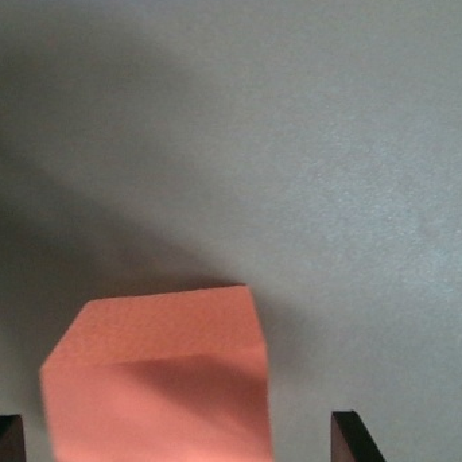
The orange block lies roughly 0.04m from the fingertips.
